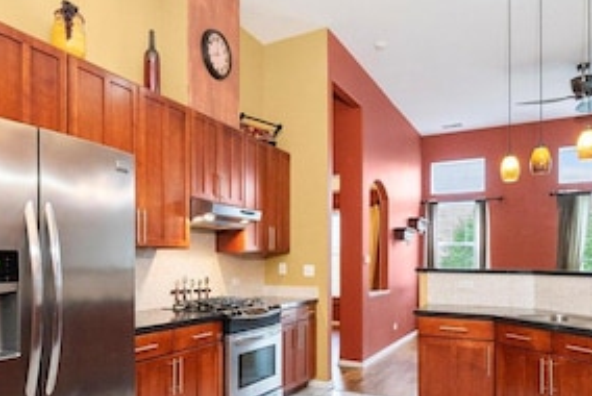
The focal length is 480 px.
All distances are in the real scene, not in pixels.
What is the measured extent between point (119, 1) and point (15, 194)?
9.04ft

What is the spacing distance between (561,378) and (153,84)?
138 inches

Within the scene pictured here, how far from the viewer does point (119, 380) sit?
2.10 meters

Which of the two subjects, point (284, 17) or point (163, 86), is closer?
point (163, 86)

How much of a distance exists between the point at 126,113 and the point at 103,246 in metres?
1.48

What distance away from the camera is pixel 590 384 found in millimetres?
2809

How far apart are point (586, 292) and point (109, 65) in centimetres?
396

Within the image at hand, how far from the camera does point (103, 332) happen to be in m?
2.05

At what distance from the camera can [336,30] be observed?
5755 millimetres

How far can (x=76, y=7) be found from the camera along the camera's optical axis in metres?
3.38

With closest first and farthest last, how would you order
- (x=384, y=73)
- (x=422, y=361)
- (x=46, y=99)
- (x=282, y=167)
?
(x=46, y=99), (x=422, y=361), (x=282, y=167), (x=384, y=73)

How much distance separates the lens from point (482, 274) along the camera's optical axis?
13.8ft

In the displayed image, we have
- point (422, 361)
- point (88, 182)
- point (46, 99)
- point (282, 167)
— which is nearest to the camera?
point (88, 182)

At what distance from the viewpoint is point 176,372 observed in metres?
2.94

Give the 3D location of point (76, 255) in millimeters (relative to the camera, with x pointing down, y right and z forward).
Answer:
(259, -954, 1967)

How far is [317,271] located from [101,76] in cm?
294

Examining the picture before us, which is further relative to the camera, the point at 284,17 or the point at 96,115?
the point at 284,17

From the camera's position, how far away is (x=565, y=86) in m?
7.58

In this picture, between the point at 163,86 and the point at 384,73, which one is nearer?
the point at 163,86

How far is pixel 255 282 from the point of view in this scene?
5.28 meters

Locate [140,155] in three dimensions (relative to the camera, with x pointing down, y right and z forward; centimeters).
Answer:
(-26, -111, 340)

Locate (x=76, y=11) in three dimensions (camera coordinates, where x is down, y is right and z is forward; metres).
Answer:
(-1.12, -1.40, 3.17)

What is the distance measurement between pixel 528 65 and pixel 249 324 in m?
5.22
